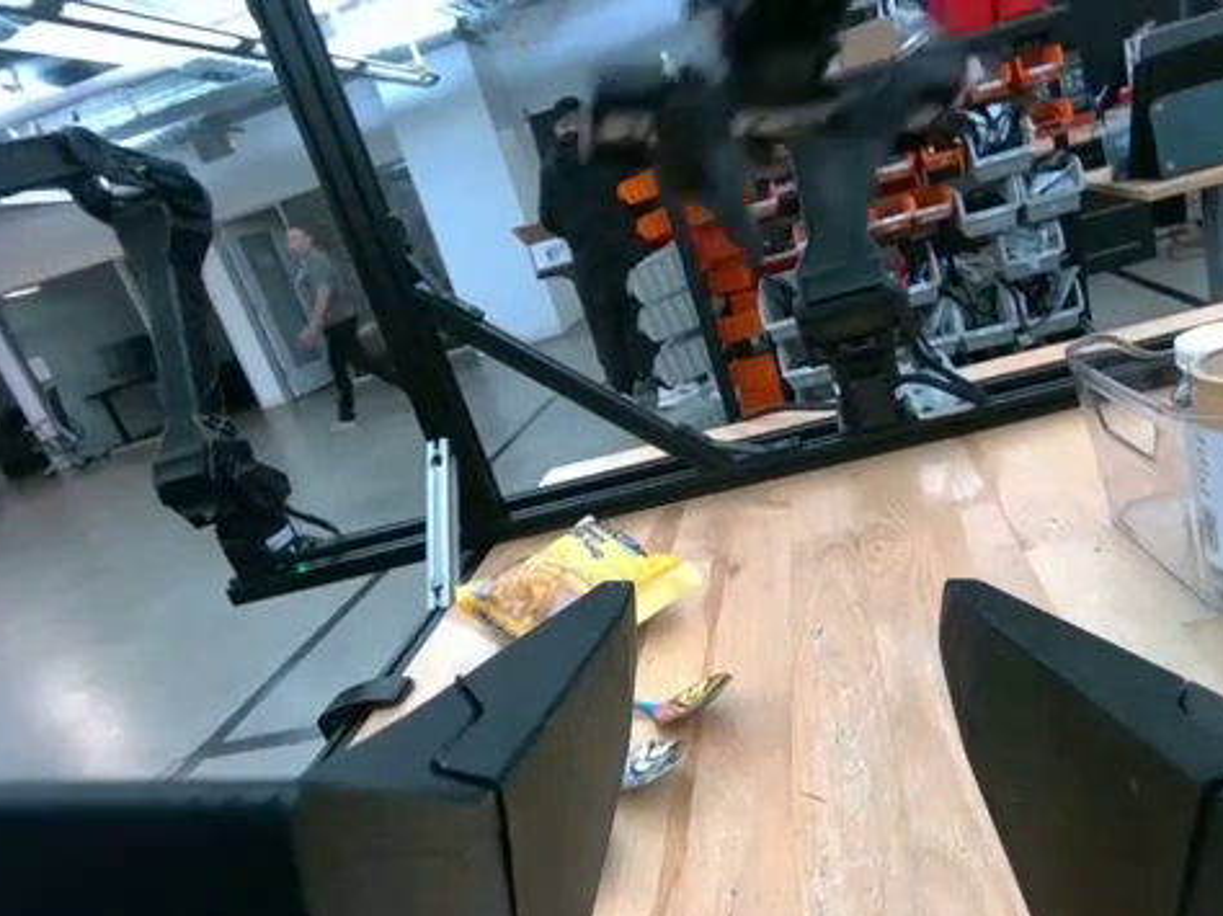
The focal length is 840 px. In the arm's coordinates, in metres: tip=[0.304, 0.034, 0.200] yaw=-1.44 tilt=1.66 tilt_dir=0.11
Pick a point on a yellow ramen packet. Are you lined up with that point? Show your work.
Yellow ramen packet: at (589, 556)
Where the gripper would land if it went straight down: below the picture
Error right in the picture ≈ -0.126 m
Error up in the picture ≈ 0.404 m
Picture right, in the arm's axes = (cos(yaw), sin(yaw)) = (cos(-1.44), sin(-1.44)) = (0.130, -0.991)
Picture up, in the arm's axes = (-sin(yaw), cos(yaw)) = (0.991, 0.130)
Move = error right × picture right + error up × picture up = -0.126 × (0.130, -0.991) + 0.404 × (0.991, 0.130) = (0.384, 0.177) m
Target = tip + move = (0.304, 0.034) + (0.384, 0.177) = (0.688, 0.211) m
Length of the move = √(0.384² + 0.177²) = 0.423 m
Lined up (within 0.02 m)? 0.423 ≥ 0.02, so no
